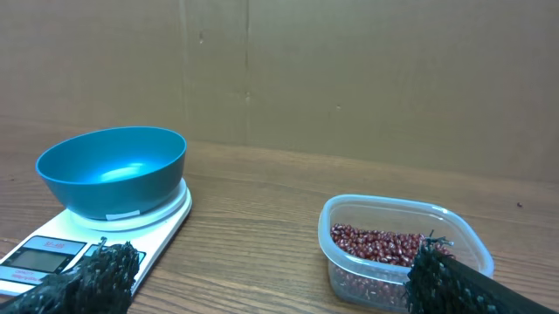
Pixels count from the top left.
What is the remaining forward travel for the fingers to reach the tub at (402, 209) in inches? Tell me briefly.
Still 8.2 inches.
The gripper needs to line up with the tub at (402, 209); what side-to-side move does that take in inches? Tell me briefly.
Roughly 5.8 inches to the right.
